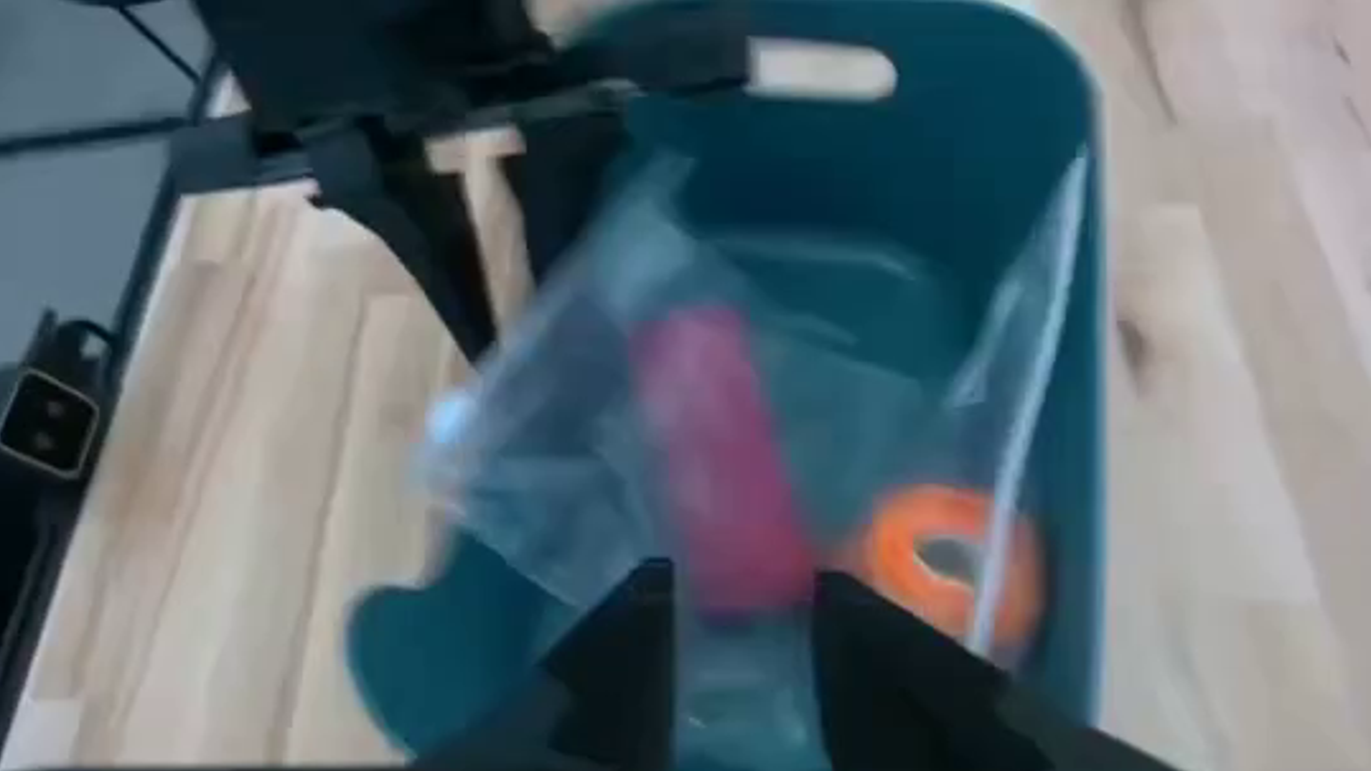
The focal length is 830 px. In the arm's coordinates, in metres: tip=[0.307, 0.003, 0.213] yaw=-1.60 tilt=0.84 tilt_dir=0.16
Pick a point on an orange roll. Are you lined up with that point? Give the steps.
Orange roll: at (927, 515)
Going straight down, the gripper lands at: (824, 769)
Offset right in the picture: about 0.035 m
Offset up in the picture: about 0.052 m
Picture right, in the arm's axes = (cos(yaw), sin(yaw)) = (cos(-1.60), sin(-1.60)) = (-0.029, -1.000)
Picture up, in the arm's axes = (-sin(yaw), cos(yaw)) = (1.000, -0.029)
Move = offset right * picture right + offset up * picture up = 0.035 * (-0.029, -1.000) + 0.052 * (1.000, -0.029) = (0.051, -0.037) m
Goal = tip + move = (0.307, 0.003) + (0.051, -0.037) = (0.358, -0.034) m
Distance to move = sqrt(0.051^2 + (-0.037)^2) = 0.063 m
Lined up (within 0.02 m)? 0.063 >= 0.02, so no
